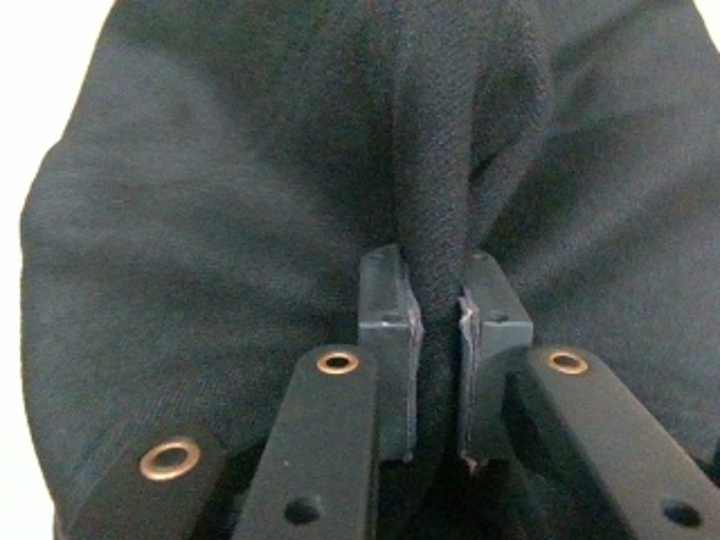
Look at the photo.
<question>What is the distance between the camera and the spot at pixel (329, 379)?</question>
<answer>7.2 cm</answer>
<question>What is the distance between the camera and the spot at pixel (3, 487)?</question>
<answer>19.5 cm</answer>
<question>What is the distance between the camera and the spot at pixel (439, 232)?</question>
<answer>9.1 cm</answer>
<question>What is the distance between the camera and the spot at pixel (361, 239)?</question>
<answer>12.8 cm</answer>
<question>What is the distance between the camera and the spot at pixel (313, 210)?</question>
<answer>13.2 cm</answer>
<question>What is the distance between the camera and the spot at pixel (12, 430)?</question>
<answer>19.9 cm</answer>
